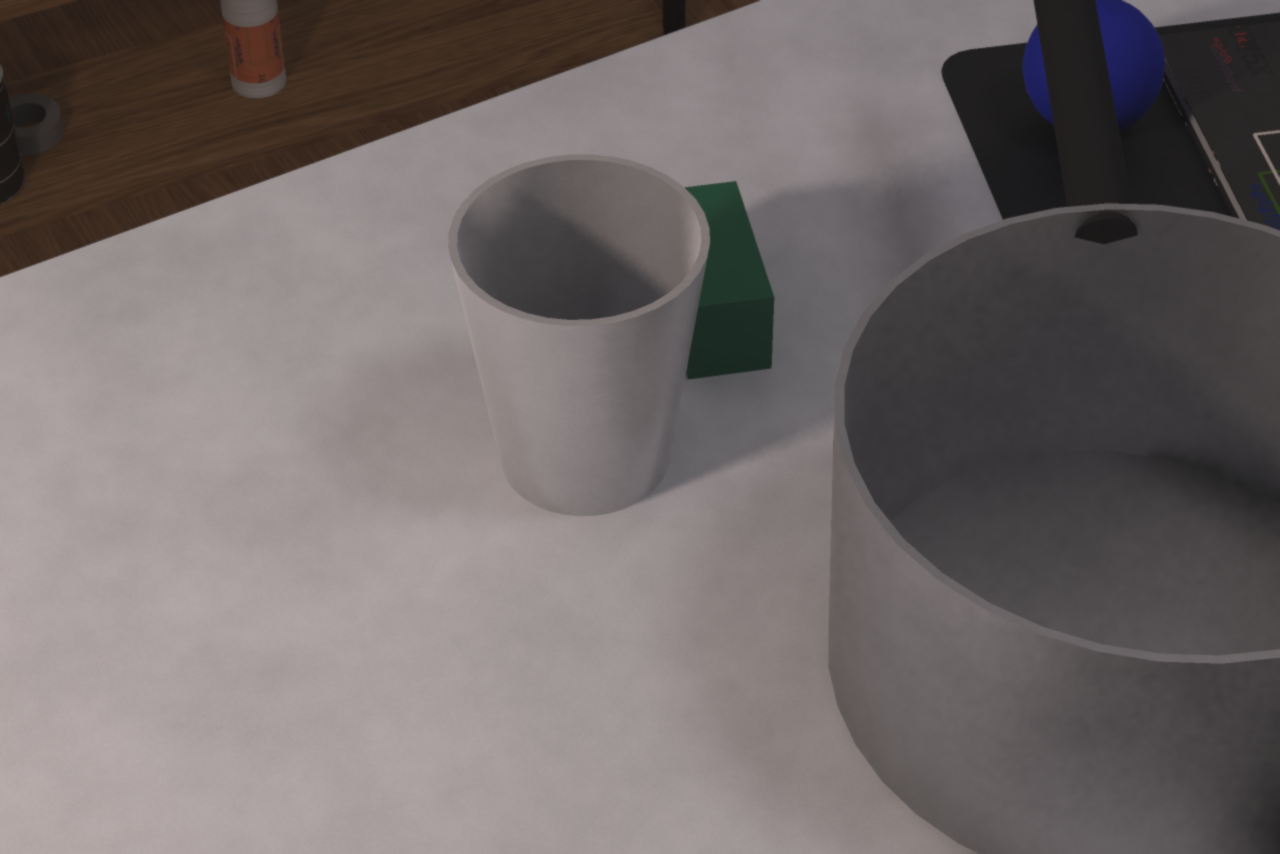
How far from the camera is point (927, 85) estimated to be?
1145mm

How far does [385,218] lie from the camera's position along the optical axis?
3.564 feet

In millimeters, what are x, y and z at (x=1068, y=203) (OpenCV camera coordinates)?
(145, -75, 924)

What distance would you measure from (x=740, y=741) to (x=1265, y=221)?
32.5 cm

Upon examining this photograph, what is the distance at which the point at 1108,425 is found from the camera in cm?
97.6

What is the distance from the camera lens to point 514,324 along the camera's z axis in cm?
89.5

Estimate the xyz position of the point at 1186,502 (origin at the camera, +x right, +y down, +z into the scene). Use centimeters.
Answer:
(19.3, 2.7, 96.7)

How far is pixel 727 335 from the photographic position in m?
1.008

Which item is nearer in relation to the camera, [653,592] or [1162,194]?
[653,592]

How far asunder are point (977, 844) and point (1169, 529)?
15.7 centimetres

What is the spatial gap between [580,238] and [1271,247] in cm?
23.8

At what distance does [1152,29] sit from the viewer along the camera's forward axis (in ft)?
3.583

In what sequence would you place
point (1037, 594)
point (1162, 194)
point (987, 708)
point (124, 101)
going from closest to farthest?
point (987, 708) < point (1037, 594) < point (1162, 194) < point (124, 101)

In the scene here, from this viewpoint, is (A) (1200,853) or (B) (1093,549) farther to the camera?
(B) (1093,549)

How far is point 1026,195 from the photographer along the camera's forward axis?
1.093 metres

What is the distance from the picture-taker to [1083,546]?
0.952 metres

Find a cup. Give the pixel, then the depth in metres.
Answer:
[581,377], 0.909 metres

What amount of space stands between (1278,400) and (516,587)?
27.0cm
